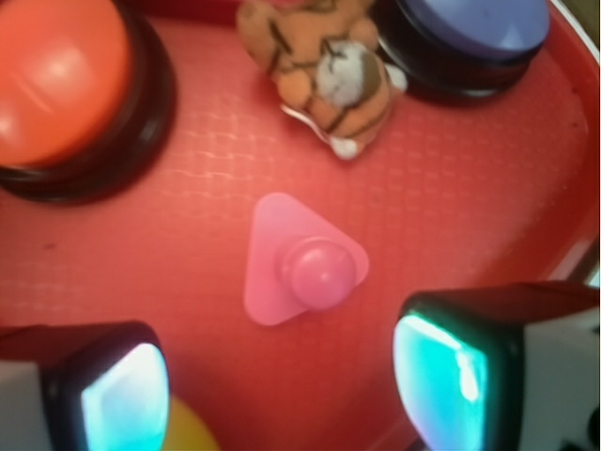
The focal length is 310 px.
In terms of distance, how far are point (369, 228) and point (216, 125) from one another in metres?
0.077

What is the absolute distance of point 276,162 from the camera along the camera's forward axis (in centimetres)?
12.8

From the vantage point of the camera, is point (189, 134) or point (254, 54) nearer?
point (254, 54)

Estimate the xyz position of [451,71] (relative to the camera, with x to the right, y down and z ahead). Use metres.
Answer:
(0.066, -0.063, 0.117)

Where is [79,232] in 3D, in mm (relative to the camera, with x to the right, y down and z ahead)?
(-83, 1, 121)

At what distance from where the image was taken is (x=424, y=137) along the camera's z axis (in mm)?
133

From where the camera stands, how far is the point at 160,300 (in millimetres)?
122

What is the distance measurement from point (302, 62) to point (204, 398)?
0.132m

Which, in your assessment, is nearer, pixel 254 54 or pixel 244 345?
pixel 254 54

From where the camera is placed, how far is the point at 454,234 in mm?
132

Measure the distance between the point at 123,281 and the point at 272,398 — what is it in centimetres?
7.6

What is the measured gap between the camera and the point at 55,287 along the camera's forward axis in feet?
0.392

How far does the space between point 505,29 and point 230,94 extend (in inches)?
4.29

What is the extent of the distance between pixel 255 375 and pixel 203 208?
7.1cm

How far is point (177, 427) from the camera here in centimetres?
10.4

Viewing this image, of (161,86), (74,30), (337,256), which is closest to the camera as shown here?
(337,256)

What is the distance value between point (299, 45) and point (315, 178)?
49 mm

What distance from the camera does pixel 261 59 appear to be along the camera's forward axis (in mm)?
103

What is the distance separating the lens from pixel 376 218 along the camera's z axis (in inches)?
5.10

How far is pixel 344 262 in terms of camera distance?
0.073 metres

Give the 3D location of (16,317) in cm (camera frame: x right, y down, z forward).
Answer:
(-11.1, 3.6, 11.8)

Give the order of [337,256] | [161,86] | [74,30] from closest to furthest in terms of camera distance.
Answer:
[337,256] < [74,30] < [161,86]
